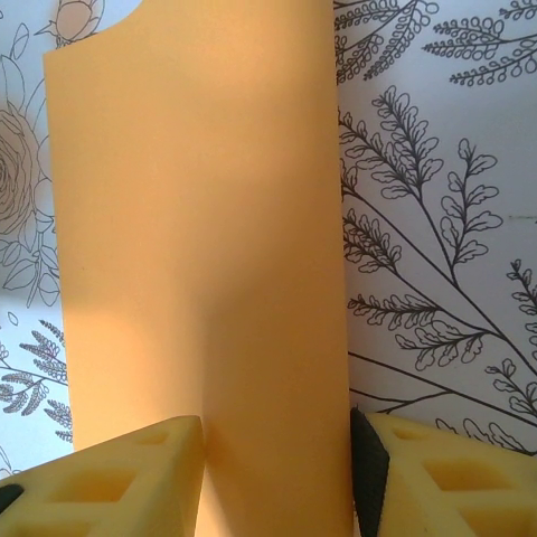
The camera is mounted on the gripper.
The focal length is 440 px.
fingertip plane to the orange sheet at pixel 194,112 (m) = 0.03
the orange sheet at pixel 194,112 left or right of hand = left
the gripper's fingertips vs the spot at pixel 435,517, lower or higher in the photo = higher
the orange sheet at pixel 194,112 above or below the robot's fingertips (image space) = above
